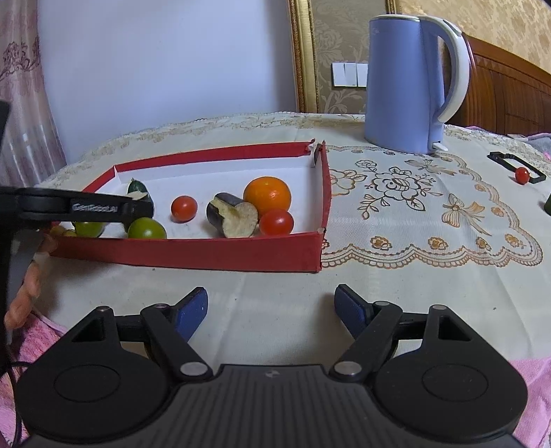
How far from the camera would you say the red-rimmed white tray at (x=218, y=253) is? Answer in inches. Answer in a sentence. From where the picture was taken, the red-rimmed white tray at (x=218, y=253) is about 6.9 in away.
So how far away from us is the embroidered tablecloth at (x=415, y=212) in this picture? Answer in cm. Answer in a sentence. The camera is separated from the embroidered tablecloth at (x=415, y=212) by 23.0 cm.
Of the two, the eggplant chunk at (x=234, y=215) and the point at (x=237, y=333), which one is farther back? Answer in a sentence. Ranking the eggplant chunk at (x=234, y=215) and the point at (x=237, y=333) by depth, the farther comes out as the eggplant chunk at (x=234, y=215).
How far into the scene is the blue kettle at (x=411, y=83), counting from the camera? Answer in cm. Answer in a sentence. The camera is separated from the blue kettle at (x=411, y=83) by 31.3 cm.
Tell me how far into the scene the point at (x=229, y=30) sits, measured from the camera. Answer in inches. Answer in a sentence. From where the picture was taken, the point at (x=229, y=30) is about 30.4 in away.
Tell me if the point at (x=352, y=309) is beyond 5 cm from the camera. yes
